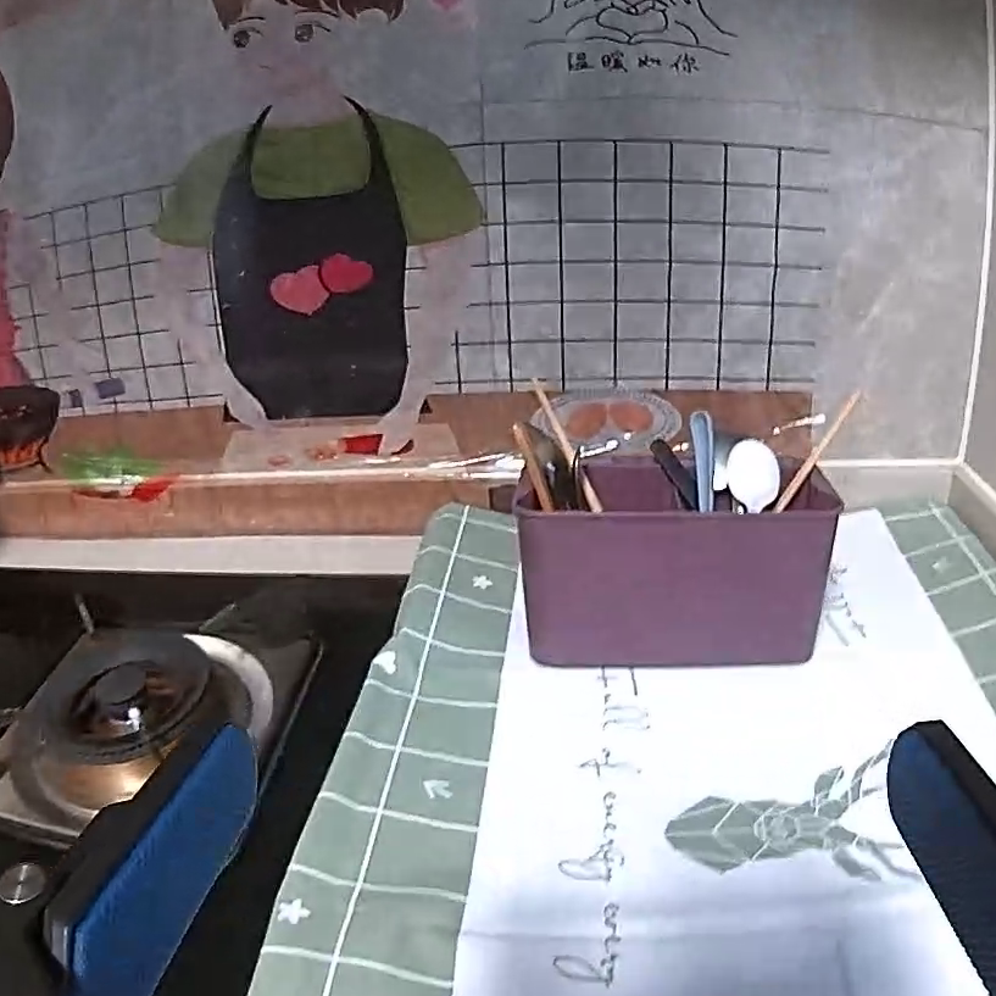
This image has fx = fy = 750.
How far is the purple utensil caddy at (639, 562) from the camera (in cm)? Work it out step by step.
True size ~ 18.1 cm
Edges: (521, 562), (829, 562)
Size in pixels = 829 - 521 = 308 px
Depth = focal length * true size / size in pixels = 750 * 18.1 / 308 = 44.1 cm
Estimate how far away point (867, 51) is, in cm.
46.5
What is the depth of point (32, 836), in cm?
29.9
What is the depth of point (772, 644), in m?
0.45
